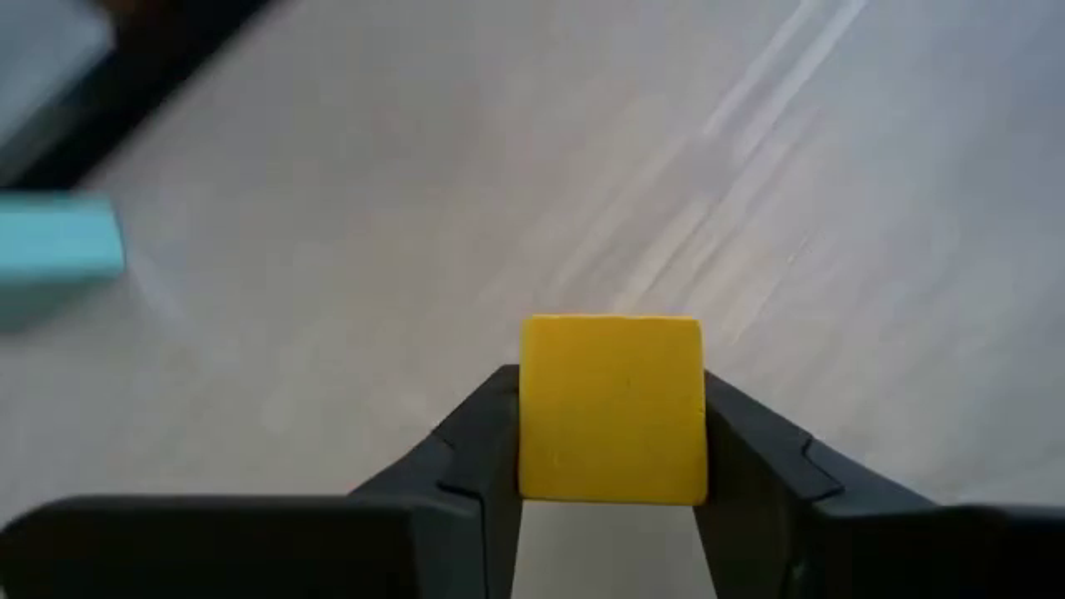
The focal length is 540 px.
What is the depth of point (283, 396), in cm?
16.6
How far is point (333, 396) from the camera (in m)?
0.164
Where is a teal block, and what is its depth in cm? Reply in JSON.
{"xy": [60, 238], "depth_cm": 18.6}
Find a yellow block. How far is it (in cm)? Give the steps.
Position in the image: (611, 401)
Endpoints: (613, 316), (613, 501)
Apparent span = 501 - 316 = 185 px
Physical span: about 2.8 cm
Depth = focal length * physical span / apparent span = 540 * 2.8 / 185 = 8.2 cm
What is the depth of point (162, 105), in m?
0.215
